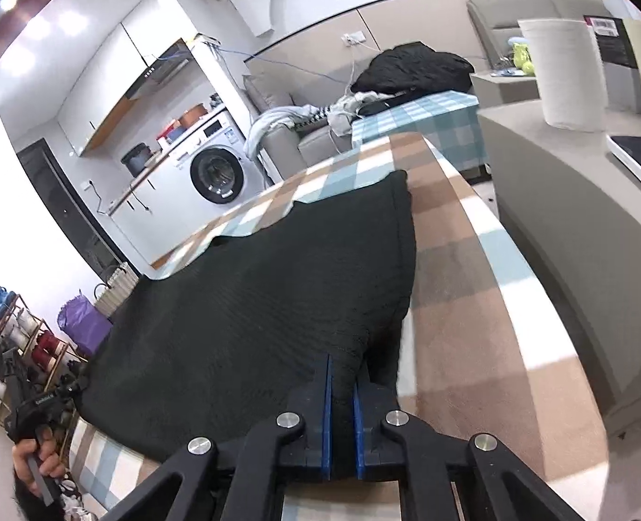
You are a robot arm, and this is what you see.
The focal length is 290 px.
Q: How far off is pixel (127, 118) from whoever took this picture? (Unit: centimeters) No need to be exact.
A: 251 cm
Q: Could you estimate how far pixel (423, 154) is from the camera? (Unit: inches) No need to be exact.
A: 16 in
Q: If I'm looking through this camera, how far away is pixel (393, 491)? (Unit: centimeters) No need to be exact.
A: 10 cm
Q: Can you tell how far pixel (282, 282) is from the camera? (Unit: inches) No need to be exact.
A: 10 in
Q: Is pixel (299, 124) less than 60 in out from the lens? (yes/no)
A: no
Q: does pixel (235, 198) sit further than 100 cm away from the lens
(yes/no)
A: yes
